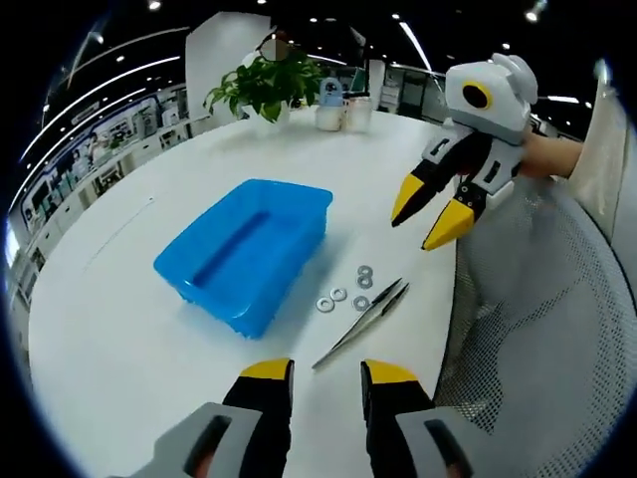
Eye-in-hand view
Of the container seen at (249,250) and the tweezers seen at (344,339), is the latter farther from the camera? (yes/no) No.
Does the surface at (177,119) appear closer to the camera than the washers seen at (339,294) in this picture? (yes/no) No.
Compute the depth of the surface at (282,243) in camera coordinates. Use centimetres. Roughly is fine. Approximately 24 centimetres.
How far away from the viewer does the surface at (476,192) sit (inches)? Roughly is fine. Approximately 5 inches.
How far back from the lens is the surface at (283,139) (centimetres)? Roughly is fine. Approximately 56 centimetres.
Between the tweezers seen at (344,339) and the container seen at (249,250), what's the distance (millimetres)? Approximately 143 millimetres.
